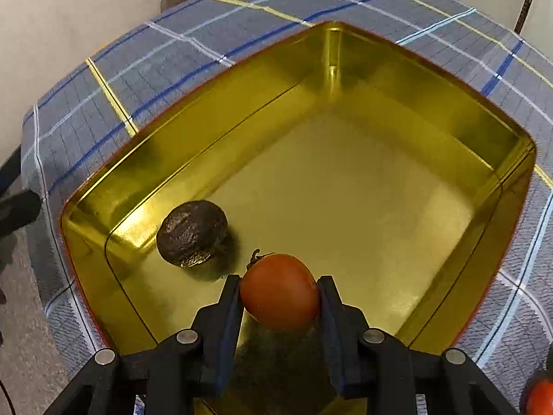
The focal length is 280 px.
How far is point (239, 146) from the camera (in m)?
0.18
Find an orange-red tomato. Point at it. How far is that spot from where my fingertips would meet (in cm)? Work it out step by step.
Where the fingertips would meet: pixel (280, 289), depth ~ 12.9 cm
Orange-red tomato: pixel (279, 292), depth ~ 9.8 cm
Ahead = object depth - fingertip depth = 9.8 - 12.9 = -3.1 cm
Right of the fingertips ~ -0.1 cm
Down from the fingertips ~ -0.8 cm
Straight-line distance = sqrt(ahead**2 + right**2 + down**2) = sqrt((-3.1)**2 + (-0.1)**2 + (-0.8)**2) = 3.2 cm
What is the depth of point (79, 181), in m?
0.19
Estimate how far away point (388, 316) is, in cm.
12.9
